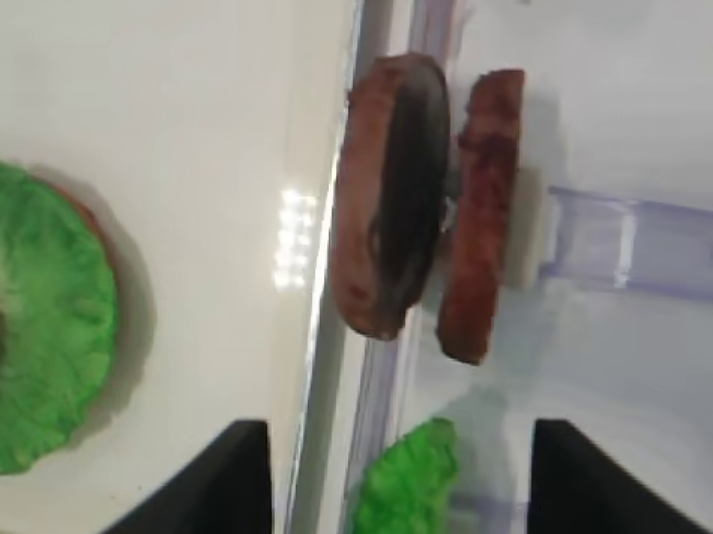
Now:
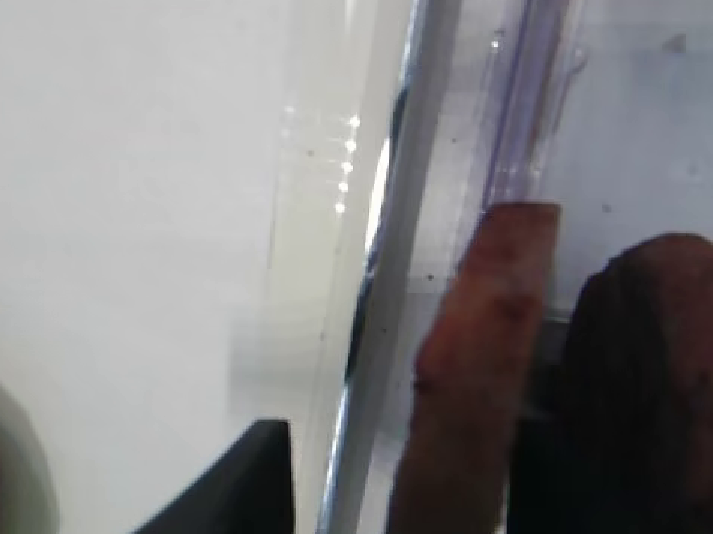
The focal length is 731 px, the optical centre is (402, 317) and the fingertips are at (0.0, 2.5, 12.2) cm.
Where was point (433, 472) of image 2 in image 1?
[354, 136]
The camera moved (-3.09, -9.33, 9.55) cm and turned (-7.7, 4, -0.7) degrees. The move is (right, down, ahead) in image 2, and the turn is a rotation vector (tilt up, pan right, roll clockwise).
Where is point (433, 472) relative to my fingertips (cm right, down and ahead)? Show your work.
In image 1: (354, 136)
Lens distortion: small
Without the rotation = (354, 136) rotated by (7.7, -4, 0.7) degrees = (302, 25)
Shift in y = 25 - 472 = -447 px
Pixels from centre = 25 - 317 = -292 px
Depth = (focal length * move down - pixels from centre * move ahead) / shift = (731 * (-9.33) - (-292) * 9.55) / (-447) = (-6820.23 - (-2788.6)) / (-447) = -4031.63 / (-447) = 9.0 cm
Right of the camera = (x - centre x) * depth / focal length = (433 - 402) * 9.0 / 731 = 0.4 cm
Down from the camera = (y - centre y) * depth / focal length = (472 - 317) * 9.0 / 731 = 1.9 cm
From the fingertips = (right, down, depth) - fingertips = (0.4, 1.9, 9.0) - (0.0, 2.5, 12.2) = (0.4, -0.6, -3.2) cm
Between the fingers? maybe
